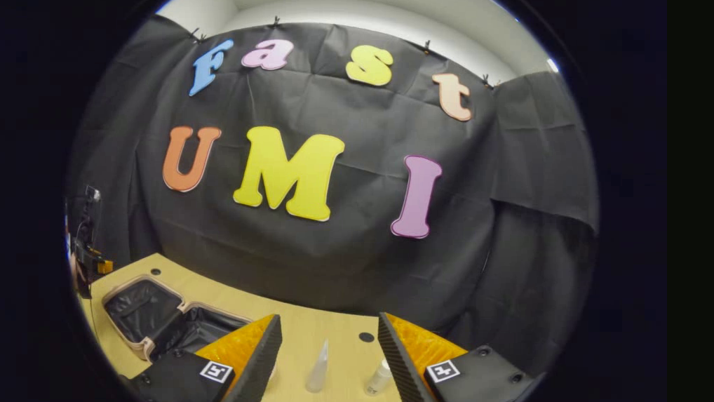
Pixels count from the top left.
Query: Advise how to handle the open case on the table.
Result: Hold its base steady while gently swinging the lid by its edge, so the case doesn't slide or the hinge strain.
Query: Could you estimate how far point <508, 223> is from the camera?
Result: ~82.6 cm
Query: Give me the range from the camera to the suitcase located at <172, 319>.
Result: ~33.0 cm
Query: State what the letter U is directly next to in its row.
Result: The letter U is next to the letter M, to the left of it.
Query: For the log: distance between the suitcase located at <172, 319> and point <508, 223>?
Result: ~129.2 cm
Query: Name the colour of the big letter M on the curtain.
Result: Yellow
